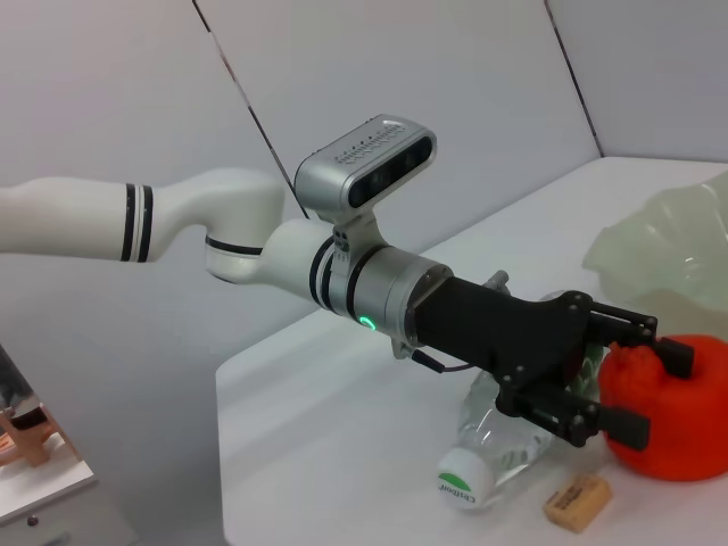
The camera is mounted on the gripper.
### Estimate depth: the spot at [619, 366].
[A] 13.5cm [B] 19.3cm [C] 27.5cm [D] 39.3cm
D

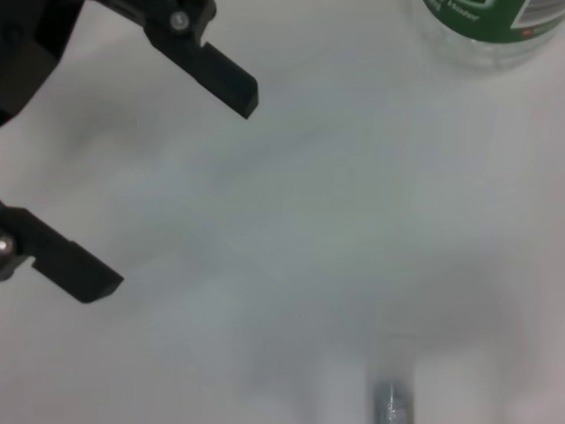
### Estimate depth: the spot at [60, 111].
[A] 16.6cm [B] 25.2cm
B

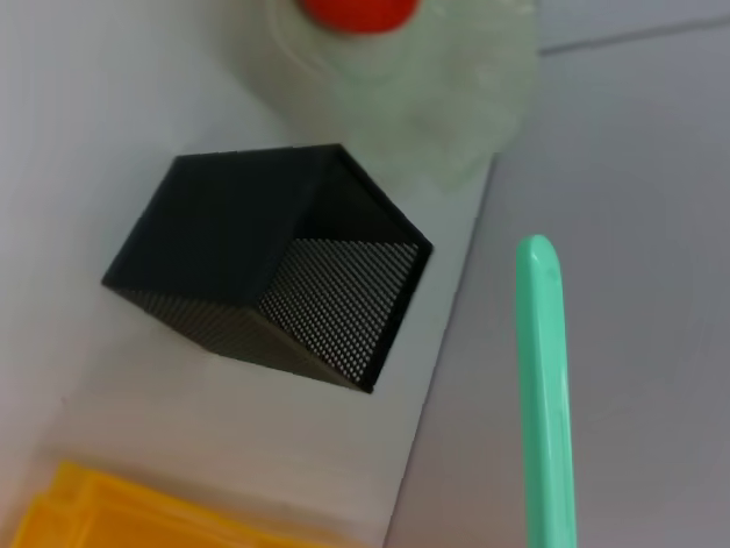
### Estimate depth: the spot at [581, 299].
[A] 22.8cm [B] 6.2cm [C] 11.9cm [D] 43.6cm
D

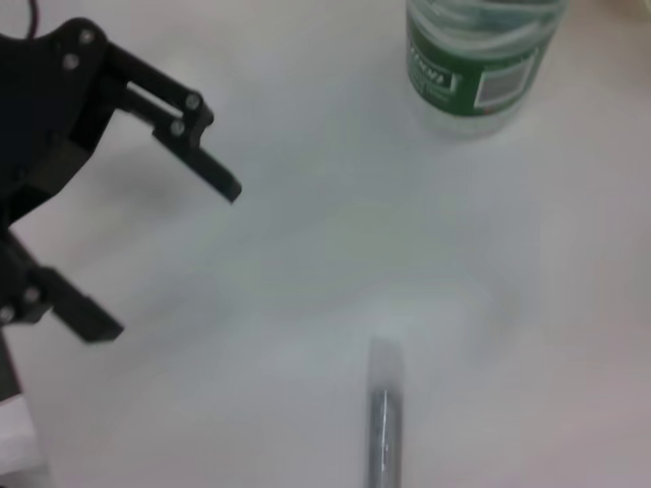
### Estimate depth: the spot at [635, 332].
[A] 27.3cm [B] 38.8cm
A

